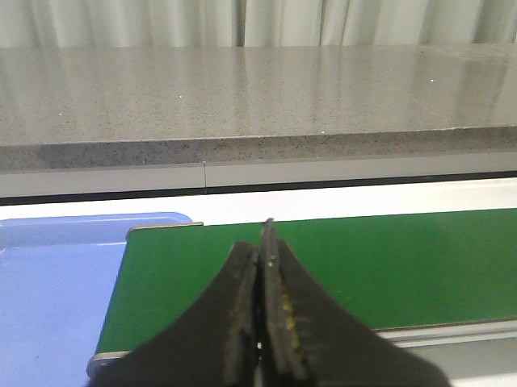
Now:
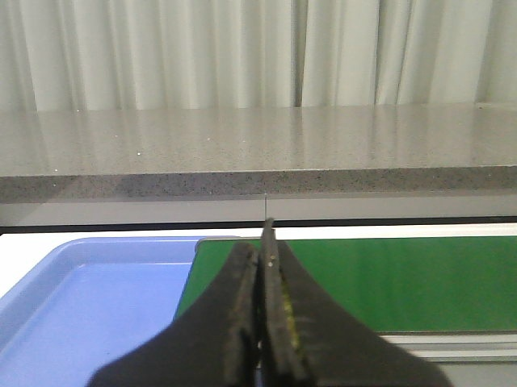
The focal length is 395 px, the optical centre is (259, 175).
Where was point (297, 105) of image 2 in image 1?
[240, 44]
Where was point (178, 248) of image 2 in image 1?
[110, 228]
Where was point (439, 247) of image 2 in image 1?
[371, 228]
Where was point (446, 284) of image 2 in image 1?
[375, 273]
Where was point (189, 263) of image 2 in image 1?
[123, 242]
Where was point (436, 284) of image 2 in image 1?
[366, 273]
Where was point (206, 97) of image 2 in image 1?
[138, 35]
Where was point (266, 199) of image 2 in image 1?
[204, 166]
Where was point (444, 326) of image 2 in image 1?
[370, 324]
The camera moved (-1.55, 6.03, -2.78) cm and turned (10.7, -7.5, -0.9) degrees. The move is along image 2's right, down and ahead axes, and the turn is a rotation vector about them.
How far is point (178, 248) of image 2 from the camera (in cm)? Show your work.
In image 1: (110, 228)
Lens distortion: small
With the camera's turn undone = (110, 228) rotated by (-10.7, 7.5, 0.9) degrees = (160, 300)
Parallax in y = 300 - 248 = 52 px
Pixels from centre = 300 - 175 = 125 px
Depth = (focal length * move down - pixels from centre * move ahead) / parallax = (395 * 6.03 - 125 * (-2.78)) / 52 = (2381.85 - (-347.5)) / 52 = 2729.35 / 52 = 52.5 cm
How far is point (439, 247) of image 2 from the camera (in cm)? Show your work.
In image 1: (371, 228)
Lens distortion: small
With the camera's turn undone = (371, 228) rotated by (-10.7, 7.5, 0.9) degrees = (435, 313)
Parallax in y = 313 - 247 = 66 px
Pixels from centre = 313 - 175 = 138 px
Depth = (focal length * move down - pixels from centre * move ahead) / parallax = (395 * 6.03 - 138 * (-2.78)) / 66 = (2381.85 - (-383.64)) / 66 = 2765.49 / 66 = 41.9 cm
